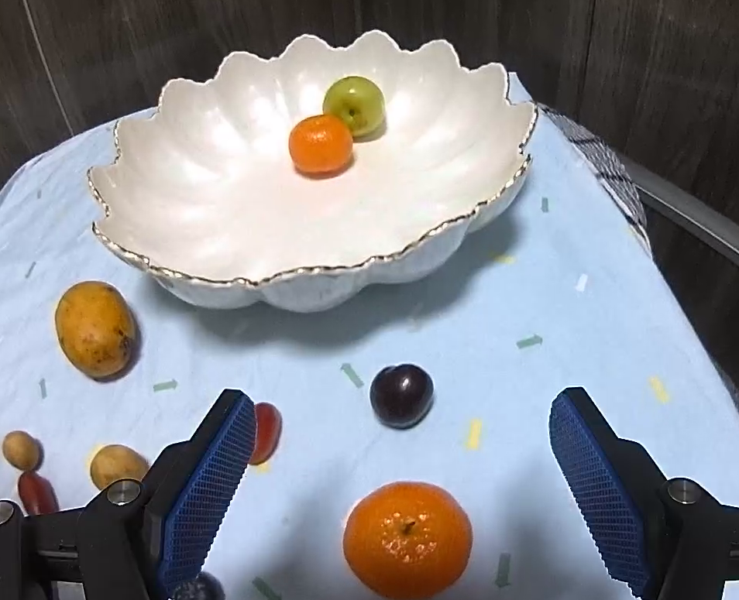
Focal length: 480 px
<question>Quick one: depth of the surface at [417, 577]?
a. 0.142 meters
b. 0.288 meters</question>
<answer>a</answer>
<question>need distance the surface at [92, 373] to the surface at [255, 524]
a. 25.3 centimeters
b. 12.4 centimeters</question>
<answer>b</answer>
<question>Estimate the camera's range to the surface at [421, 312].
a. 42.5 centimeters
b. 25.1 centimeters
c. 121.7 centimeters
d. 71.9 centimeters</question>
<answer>b</answer>
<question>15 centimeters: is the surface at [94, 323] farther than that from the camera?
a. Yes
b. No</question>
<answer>a</answer>
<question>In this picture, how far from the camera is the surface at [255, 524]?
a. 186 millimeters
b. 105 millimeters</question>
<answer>a</answer>
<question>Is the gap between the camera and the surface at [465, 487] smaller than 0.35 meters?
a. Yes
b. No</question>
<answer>a</answer>
